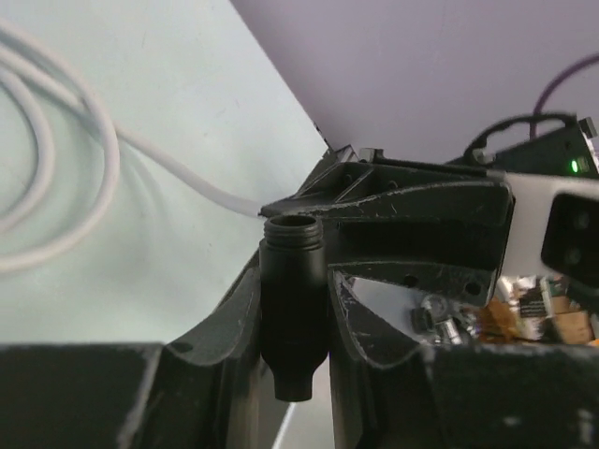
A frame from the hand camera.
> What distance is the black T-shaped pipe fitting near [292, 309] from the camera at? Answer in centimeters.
12.5
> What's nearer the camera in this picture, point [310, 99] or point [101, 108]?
point [101, 108]
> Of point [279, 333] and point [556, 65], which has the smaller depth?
point [279, 333]
